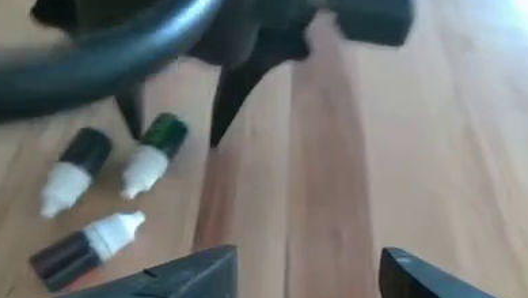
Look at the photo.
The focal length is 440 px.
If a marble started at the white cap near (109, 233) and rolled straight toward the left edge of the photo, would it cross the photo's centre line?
No
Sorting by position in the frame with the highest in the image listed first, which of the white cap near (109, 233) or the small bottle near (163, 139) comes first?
The small bottle
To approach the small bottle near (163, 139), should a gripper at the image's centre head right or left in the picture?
Left
